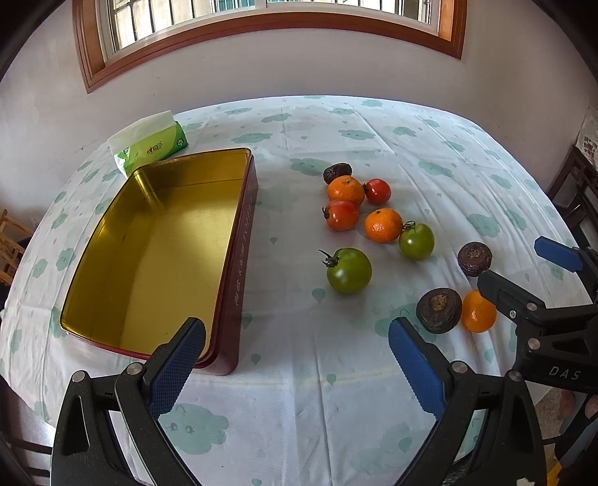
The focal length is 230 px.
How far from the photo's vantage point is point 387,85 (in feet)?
2.134

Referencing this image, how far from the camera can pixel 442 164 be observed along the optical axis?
0.321m

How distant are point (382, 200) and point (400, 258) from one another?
0.074m

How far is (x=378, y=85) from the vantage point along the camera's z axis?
653 millimetres

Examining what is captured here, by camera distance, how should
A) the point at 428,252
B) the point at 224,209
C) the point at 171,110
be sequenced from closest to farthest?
the point at 428,252 < the point at 224,209 < the point at 171,110

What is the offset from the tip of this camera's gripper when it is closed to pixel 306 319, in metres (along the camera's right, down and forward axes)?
(0.008, 0.018, 0.050)

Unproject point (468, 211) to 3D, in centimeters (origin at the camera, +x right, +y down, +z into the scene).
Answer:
(24.1, -6.1, 25.5)

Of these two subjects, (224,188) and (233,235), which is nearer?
(233,235)

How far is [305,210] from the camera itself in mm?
252

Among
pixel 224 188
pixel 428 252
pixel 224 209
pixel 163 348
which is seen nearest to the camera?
pixel 163 348

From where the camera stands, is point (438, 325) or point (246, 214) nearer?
point (438, 325)

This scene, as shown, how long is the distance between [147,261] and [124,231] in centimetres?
7.4

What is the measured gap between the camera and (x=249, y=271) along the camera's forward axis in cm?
20.8

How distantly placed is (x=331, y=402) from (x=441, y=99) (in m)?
1.086

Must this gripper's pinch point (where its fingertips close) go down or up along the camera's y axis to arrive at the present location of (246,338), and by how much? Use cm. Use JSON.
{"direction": "down", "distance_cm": 3.2}

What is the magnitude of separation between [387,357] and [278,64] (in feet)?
2.831

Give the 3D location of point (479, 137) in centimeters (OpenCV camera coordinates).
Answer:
(52.0, -33.3, 43.9)

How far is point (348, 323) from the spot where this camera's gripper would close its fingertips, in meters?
0.066

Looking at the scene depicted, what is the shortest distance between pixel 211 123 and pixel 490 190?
58.1cm

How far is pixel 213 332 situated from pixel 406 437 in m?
0.161

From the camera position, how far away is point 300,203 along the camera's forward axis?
260 millimetres

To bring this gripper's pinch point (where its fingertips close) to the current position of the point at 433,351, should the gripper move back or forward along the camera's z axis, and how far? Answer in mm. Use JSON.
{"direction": "back", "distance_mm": 58}

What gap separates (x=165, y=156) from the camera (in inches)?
13.57

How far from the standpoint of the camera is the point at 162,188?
0.284m

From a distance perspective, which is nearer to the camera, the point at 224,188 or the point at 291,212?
the point at 291,212

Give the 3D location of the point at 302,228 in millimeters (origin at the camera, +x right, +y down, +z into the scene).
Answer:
(5, -26, 237)

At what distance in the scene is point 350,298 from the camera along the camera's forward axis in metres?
0.190
